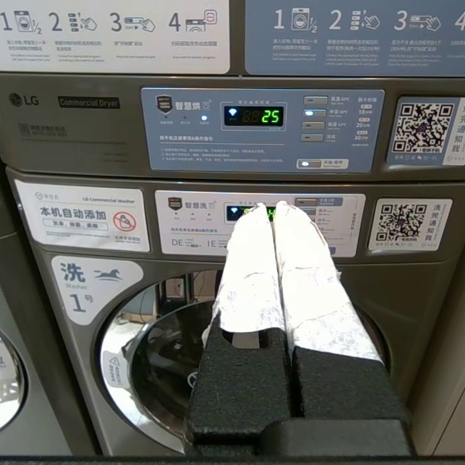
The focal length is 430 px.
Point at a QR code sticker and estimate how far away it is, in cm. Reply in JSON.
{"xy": [423, 121], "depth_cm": 51.0}
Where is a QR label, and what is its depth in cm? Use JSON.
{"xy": [408, 218], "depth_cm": 58.9}
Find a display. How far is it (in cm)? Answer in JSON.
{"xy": [239, 115], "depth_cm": 50.4}
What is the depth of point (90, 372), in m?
0.815
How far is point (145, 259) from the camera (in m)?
0.639
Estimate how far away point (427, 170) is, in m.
0.546
